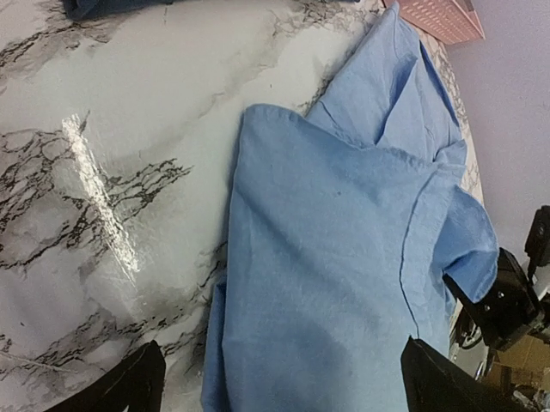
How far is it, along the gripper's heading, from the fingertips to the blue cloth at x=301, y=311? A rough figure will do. 4 centimeters
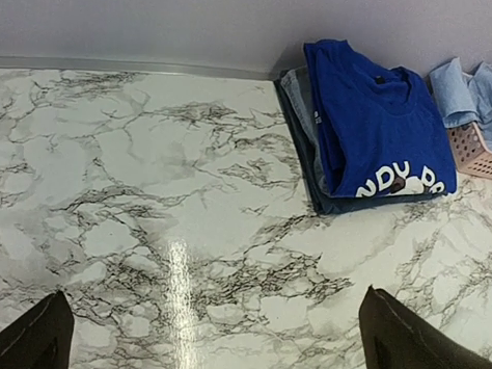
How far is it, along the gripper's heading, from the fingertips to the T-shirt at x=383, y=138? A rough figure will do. 31 centimeters
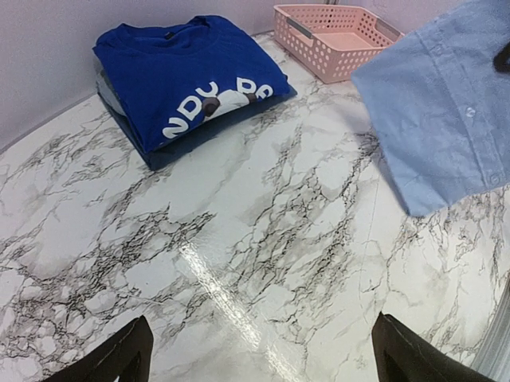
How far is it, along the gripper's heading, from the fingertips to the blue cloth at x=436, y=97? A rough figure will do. 24 centimeters
